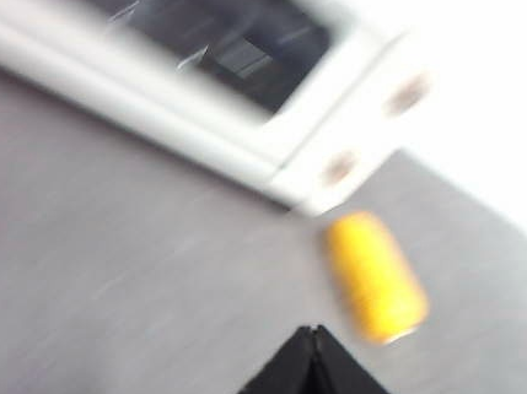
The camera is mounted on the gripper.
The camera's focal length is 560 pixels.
Seen from the wrist camera, the yellow corn cob is offset from the fingertips by 5.6 cm right.
The remaining forward travel before the fingers are even with the yellow corn cob is 28.3 cm.
